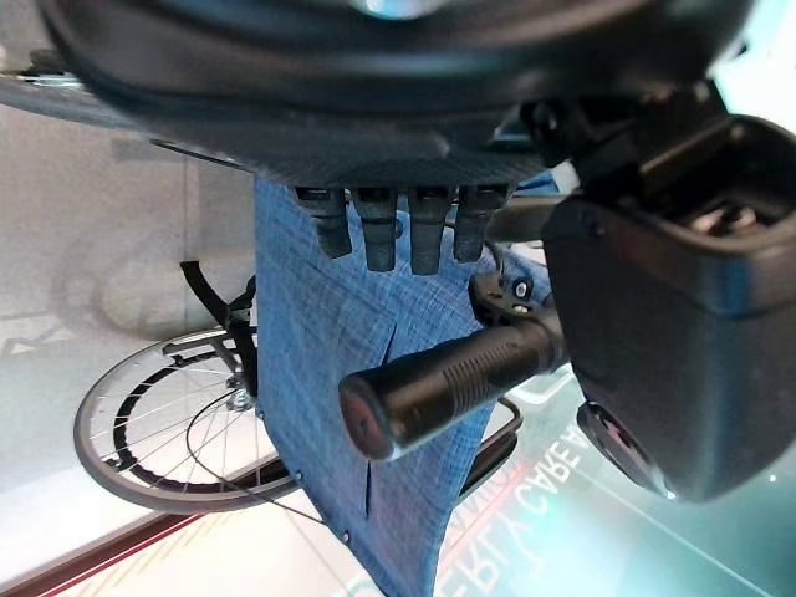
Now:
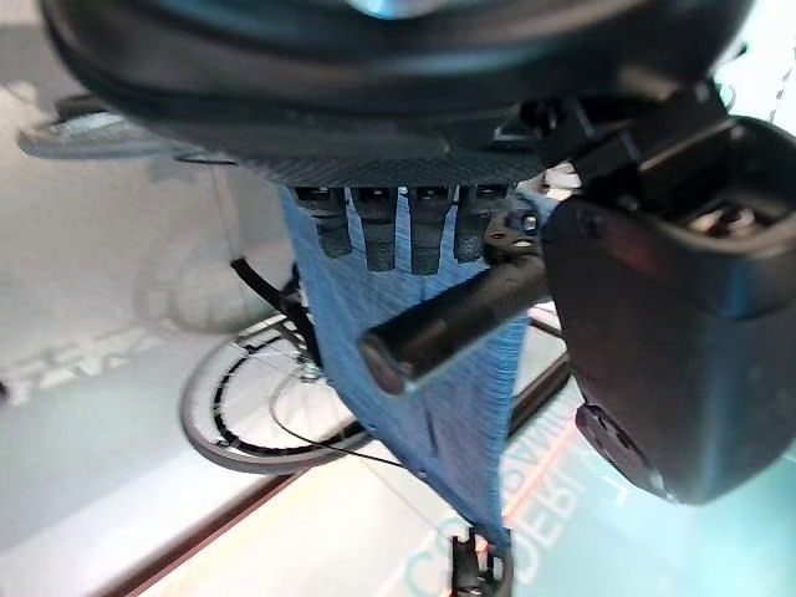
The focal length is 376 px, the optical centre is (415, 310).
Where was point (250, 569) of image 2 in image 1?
out of view
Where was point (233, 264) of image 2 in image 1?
[183, 265]
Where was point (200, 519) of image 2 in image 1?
[74, 548]
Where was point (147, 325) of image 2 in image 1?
[65, 314]
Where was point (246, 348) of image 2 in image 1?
[174, 358]
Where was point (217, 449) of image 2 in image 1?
[108, 470]
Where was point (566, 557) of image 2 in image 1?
out of view
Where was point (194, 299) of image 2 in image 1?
[130, 294]
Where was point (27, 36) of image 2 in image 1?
out of view
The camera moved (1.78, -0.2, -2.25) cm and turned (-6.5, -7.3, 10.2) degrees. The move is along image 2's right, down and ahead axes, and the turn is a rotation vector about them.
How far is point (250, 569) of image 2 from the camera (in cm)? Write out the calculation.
Same point in image 1: out of view, so can't triangulate
Estimated depth ≈ 106.6 cm
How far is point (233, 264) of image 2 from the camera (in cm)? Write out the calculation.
Same point in image 1: (183, 265)
Lens distortion: small
Corrected for the turn = (183, 265) rotated by (6.5, 7.3, -10.2) degrees = (234, 262)
Shift in y = 262 - 264 = -2 px, too small to triangulate
Estimated depth ≈ 85.7 cm
